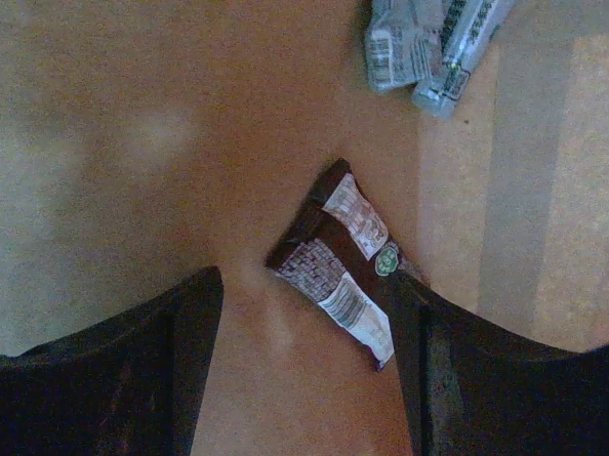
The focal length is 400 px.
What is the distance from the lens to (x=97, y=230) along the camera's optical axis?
0.405 ft

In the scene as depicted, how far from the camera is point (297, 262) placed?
0.551ft

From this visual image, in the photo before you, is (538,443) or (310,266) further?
(310,266)

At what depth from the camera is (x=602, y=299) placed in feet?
0.72

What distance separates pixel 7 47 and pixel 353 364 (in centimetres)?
20.3

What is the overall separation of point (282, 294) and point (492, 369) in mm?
126

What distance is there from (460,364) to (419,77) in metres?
0.14

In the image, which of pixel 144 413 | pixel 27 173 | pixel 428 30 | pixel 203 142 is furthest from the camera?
pixel 428 30

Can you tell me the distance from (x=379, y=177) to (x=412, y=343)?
0.12 m

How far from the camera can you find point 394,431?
27.6cm

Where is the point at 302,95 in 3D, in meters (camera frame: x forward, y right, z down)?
(0.162, -0.001, -0.053)

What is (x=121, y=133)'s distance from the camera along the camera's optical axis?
0.12m

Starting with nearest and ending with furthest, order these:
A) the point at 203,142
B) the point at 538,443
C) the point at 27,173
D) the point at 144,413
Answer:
the point at 538,443 → the point at 144,413 → the point at 27,173 → the point at 203,142

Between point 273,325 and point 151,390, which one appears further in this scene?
point 273,325

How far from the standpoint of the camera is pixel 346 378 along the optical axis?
0.743 feet

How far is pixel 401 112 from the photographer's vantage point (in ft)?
0.68

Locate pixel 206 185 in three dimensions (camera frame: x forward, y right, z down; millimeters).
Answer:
(143, -34, -15)

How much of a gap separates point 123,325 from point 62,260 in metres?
0.04

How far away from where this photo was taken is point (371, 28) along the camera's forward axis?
0.561 feet

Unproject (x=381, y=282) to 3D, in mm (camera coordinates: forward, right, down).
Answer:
(203, 39, 27)

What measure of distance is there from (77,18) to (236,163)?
6.3cm

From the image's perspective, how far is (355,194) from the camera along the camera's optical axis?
0.597 feet

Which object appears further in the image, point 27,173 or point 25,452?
point 27,173
